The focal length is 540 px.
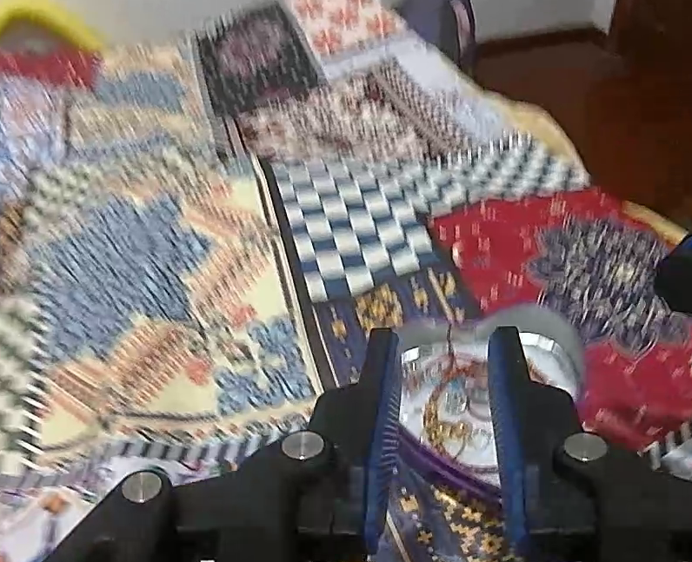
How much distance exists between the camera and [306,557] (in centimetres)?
7.2

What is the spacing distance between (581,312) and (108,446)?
258 mm

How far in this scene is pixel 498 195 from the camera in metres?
0.364

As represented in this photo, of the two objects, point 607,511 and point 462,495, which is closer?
point 607,511

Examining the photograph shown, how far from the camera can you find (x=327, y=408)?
0.320 ft

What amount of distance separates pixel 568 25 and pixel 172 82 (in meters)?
1.804

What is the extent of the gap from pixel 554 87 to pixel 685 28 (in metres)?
0.536

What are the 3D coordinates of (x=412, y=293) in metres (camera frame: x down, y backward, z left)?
(0.007, -0.305, -0.038)

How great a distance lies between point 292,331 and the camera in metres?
0.297

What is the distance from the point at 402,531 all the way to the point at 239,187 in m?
0.248

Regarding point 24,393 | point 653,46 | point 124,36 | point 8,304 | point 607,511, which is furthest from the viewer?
point 653,46

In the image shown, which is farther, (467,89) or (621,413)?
(467,89)

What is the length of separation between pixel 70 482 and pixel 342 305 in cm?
18.3

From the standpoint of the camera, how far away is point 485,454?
21.9 cm

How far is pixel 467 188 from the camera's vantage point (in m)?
0.380

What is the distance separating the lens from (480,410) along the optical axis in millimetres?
236

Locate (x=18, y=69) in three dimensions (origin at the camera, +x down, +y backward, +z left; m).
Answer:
(-0.236, -0.532, 0.418)

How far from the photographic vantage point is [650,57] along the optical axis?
162.1cm

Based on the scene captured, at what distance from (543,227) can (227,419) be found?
0.226 m

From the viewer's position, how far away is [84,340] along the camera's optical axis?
0.943 feet

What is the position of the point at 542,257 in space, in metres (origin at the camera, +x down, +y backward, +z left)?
(-0.013, -0.310, -0.119)

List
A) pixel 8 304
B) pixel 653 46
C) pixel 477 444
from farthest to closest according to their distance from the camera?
pixel 653 46
pixel 8 304
pixel 477 444

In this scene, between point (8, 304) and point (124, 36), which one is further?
point (124, 36)
